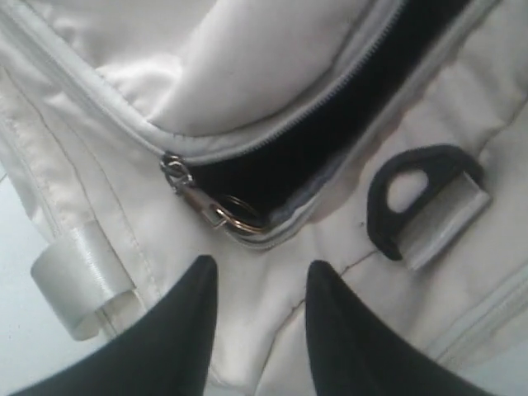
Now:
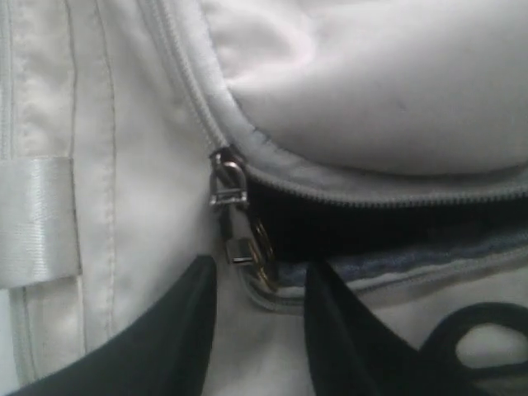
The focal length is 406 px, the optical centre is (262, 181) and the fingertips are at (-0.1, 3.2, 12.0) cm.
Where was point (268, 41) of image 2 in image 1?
[159, 84]
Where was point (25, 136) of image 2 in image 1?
[64, 220]
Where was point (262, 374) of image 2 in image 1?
[271, 293]
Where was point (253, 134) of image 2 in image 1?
[175, 138]
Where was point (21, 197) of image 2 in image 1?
[75, 254]
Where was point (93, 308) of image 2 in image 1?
[149, 301]
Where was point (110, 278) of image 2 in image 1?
[150, 278]
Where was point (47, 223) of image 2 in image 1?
[98, 263]
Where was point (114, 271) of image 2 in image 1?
[151, 273]
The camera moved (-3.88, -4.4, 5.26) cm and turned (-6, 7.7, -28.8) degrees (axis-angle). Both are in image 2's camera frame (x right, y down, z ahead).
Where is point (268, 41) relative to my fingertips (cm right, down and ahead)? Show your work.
Match in image 1: (159, 84)
Lens distortion: small
With the camera's turn undone = (159, 84) rotated by (6, -7.7, 28.8) degrees = (172, -20)
Disparity in x = 172 − 268 = -96 px
Pixels from centre = 172 − 262 = -90 px
Depth = (focal length × move right − pixels from centre × move ahead) ÷ disparity = (406 × (-3.88) − (-90) × 5.26) ÷ (-96) = (-1575.28 − (-473.4)) ÷ (-96) = -1101.88 ÷ (-96) = 11.5 cm
Right of the camera = (x − centre x) × depth ÷ focal length = (268 − 262) × 11.5 ÷ 406 = 0.2 cm
Down from the camera = (y − centre y) × depth ÷ focal length = (41 − 181) × 11.5 ÷ 406 = -4.0 cm
Offset = (right, down, depth) − fingertips = (0.2, -4.0, 11.5) − (-0.1, 3.2, 12.0) = (0.3, -7.2, -0.5) cm
Is that point where the fingertips would close? no
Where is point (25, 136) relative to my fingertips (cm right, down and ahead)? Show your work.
Match in image 1: (64, 220)
Lens distortion: small
With the camera's turn undone = (64, 220) rotated by (6, -7.7, 28.8) degrees = (9, 57)
Disparity in y = 57 − 136 = -79 px
Pixels from centre = 57 − 181 = -124 px
Depth = (focal length × move down − pixels from centre × move ahead) ÷ disparity = (406 × (-4.4) − (-124) × 5.26) ÷ (-79) = (-1786.4 − (-652.24)) ÷ (-79) = -1134.16 ÷ (-79) = 14.4 cm
Right of the camera = (x − centre x) × depth ÷ focal length = (25 − 262) × 14.4 ÷ 406 = -8.4 cm
Down from the camera = (y − centre y) × depth ÷ focal length = (136 − 181) × 14.4 ÷ 406 = -1.6 cm
Offset = (right, down, depth) − fingertips = (-8.4, -1.6, 14.4) − (-0.1, 3.2, 12.0) = (-8.3, -4.8, 2.4) cm
Is that point where the fingertips would close? no
